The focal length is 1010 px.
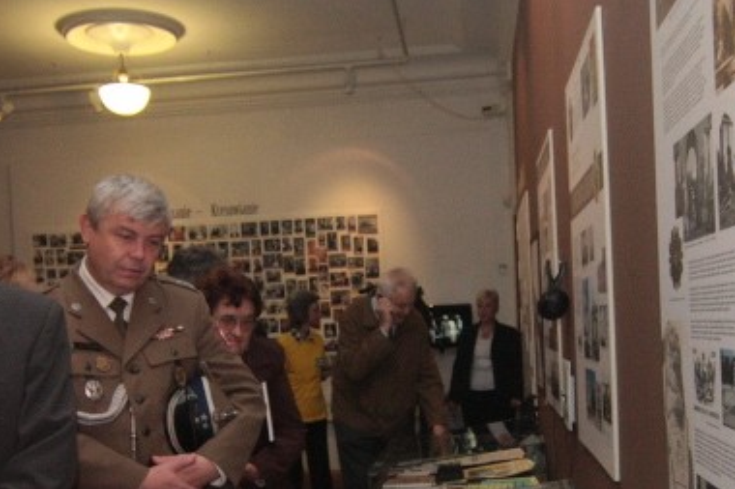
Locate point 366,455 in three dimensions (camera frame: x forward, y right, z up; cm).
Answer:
(612, -1, -130)

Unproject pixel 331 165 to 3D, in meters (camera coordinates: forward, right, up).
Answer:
(10.23, -0.35, 0.77)

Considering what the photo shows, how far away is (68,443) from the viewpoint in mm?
2404

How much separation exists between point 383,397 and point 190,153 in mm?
5122

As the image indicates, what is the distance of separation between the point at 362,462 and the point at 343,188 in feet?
14.8

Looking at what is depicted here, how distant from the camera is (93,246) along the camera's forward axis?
287cm

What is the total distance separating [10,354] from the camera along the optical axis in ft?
7.69

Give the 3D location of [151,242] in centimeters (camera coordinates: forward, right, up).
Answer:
(289, -61, 0)

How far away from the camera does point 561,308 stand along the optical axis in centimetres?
318

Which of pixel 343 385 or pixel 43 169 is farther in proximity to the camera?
pixel 43 169

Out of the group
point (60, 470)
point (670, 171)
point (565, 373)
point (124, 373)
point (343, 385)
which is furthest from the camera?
point (343, 385)

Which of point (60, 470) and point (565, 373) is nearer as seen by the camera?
point (60, 470)

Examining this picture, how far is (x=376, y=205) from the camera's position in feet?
33.2

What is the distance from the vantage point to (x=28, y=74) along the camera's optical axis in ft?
32.2

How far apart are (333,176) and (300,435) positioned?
6.53 meters

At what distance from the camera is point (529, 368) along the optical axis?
7.99 m

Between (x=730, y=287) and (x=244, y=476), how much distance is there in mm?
2478

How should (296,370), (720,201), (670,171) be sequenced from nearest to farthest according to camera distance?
(720,201), (670,171), (296,370)

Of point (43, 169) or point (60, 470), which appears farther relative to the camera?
point (43, 169)

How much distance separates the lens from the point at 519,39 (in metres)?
6.73

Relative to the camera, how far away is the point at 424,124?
1013 cm

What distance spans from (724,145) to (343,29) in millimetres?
7961

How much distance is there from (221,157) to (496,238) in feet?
9.42
